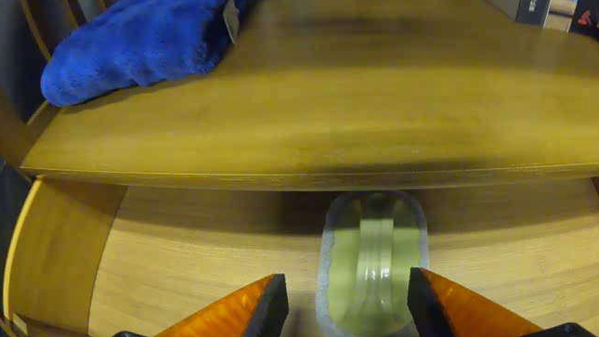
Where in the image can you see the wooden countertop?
(393,110)

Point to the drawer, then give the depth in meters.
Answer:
(189,268), 0.207 meters

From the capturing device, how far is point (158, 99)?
0.596ft

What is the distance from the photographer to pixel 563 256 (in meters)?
0.150

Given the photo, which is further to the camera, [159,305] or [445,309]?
[159,305]

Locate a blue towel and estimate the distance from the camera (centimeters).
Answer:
(141, 40), 17.1 centimeters

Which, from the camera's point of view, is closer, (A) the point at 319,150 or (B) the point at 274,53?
(A) the point at 319,150

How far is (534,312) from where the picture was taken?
0.133m

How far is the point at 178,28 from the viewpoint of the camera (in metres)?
0.171

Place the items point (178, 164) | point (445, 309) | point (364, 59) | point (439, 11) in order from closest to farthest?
point (445, 309), point (178, 164), point (364, 59), point (439, 11)

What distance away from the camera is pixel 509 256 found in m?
0.165

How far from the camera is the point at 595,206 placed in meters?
0.162

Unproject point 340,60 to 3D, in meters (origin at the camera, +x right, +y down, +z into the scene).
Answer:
(0.023, -0.075, 0.170)

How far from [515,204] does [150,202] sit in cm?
31.4

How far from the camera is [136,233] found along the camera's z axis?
0.772 feet

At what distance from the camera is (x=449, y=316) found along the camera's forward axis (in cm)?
8.8

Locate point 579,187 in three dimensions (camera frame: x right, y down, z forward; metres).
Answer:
(0.245, 0.026, 0.178)

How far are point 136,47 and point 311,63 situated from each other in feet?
0.422

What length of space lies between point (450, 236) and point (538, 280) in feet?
0.272

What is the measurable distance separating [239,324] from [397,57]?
0.180 meters
